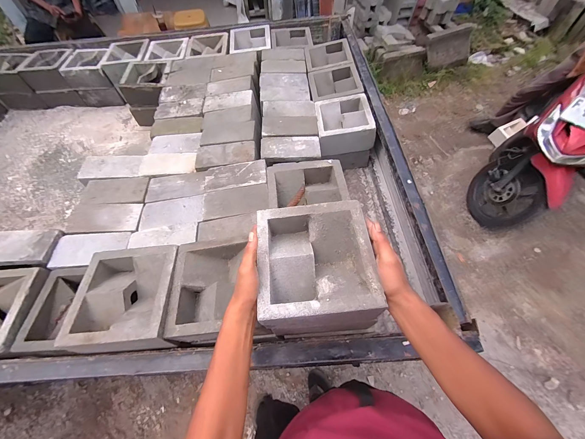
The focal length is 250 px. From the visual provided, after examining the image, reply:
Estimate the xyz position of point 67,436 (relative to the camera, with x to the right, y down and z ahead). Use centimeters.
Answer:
(-101.6, 98.2, 113.8)

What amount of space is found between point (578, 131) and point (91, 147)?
2233mm

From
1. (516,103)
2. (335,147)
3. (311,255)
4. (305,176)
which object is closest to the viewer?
(311,255)

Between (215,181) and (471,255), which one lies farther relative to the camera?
(471,255)

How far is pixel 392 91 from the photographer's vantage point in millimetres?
2194

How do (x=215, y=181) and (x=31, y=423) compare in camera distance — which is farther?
(x=31, y=423)

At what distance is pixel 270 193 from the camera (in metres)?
0.62

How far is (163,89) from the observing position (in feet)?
3.50

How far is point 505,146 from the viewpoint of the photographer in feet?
4.81

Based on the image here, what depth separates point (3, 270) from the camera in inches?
25.45

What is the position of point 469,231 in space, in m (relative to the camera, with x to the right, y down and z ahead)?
(1.158, 0.079, 1.645)

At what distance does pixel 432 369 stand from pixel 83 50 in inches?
71.73

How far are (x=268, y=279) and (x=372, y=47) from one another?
255.0 cm

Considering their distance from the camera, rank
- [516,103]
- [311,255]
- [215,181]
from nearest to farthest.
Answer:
1. [311,255]
2. [215,181]
3. [516,103]

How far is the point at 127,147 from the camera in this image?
1165 mm

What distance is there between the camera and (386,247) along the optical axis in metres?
0.38

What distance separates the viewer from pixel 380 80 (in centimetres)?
220.2

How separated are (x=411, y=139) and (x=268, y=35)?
139.1cm

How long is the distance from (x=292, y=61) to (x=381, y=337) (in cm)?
110.3

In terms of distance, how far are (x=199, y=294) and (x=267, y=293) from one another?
9.74 inches

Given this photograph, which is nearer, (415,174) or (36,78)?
(36,78)

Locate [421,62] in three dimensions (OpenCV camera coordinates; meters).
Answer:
(1.080, -1.318, 2.110)

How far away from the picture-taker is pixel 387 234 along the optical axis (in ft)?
2.81
